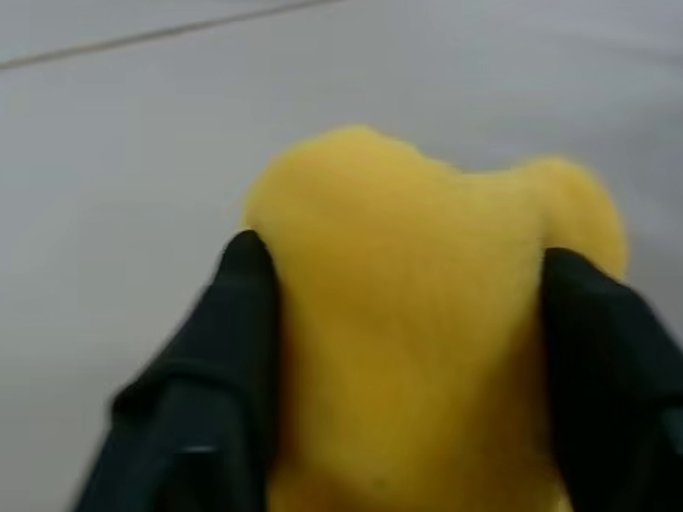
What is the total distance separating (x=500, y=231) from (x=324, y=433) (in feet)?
0.118

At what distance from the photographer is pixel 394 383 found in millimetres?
75

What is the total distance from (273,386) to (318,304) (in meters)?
0.012

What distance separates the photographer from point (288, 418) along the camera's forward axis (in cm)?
7.9

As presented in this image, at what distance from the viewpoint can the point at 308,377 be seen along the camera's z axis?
3.10 inches

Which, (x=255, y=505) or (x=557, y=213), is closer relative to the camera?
(x=255, y=505)

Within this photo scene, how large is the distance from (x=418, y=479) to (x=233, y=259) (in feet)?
0.128

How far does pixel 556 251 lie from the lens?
89 mm

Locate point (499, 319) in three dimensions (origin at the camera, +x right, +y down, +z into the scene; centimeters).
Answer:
(2.0, 0.8, 7.6)

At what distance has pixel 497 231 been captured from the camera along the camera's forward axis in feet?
0.267

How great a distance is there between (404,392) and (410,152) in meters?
0.038

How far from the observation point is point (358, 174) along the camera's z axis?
0.084 meters

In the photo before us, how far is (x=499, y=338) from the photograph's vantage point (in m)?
0.076

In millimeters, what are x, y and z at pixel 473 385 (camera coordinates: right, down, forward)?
(17, 16, 75)

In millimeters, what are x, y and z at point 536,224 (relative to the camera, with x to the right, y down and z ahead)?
(29, -5, 88)

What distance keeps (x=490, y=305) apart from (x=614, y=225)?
0.044 m

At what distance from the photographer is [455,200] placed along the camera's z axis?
0.273 ft

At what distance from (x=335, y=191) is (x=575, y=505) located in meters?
0.050

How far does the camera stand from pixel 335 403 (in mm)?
77
